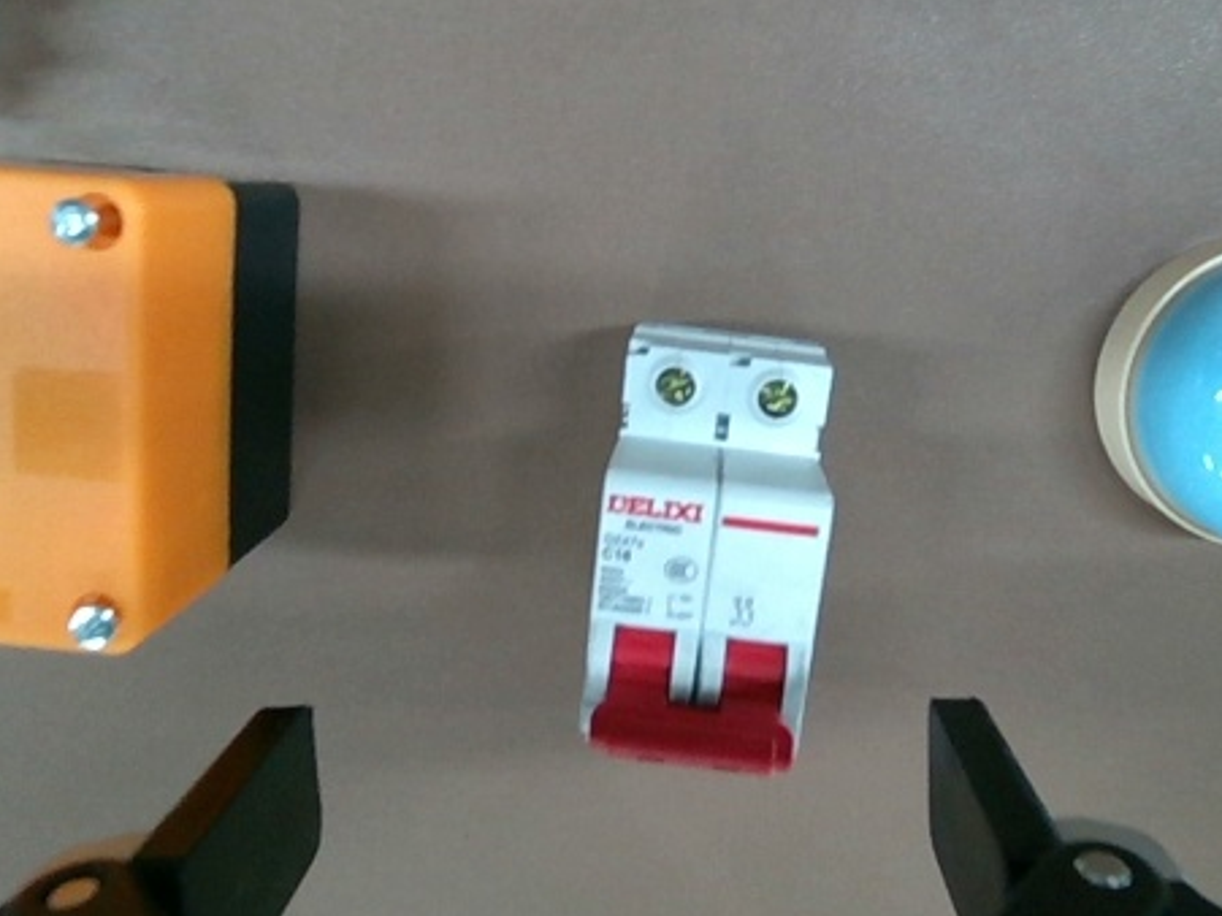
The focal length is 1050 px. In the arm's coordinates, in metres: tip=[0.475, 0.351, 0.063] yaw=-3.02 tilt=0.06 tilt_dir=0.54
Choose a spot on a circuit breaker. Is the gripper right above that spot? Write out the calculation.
Circuit breaker: at (711, 543)
Spot straight below the gripper: (622, 722)
Error right in the image ≈ 0.014 m
Error up in the image ≈ 0.029 m
Image right, in the arm's axes = (cos(yaw), sin(yaw)) = (cos(-3.02), sin(-3.02)) = (-0.993, -0.121)
Image up, in the arm's axes = (-sin(yaw), cos(yaw)) = (0.121, -0.993)
Move = error right * image right + error up * image up = 0.014 * (-0.993, -0.121) + 0.029 * (0.121, -0.993) = (-0.010, -0.030) m
New position = tip + move = (0.475, 0.351) + (-0.010, -0.030) = (0.465, 0.321) m
Distance to move = sqrt((-0.010)^2 + (-0.030)^2) = 0.032 m
Lined up (within 0.02 m)? 0.032 >= 0.02, so no
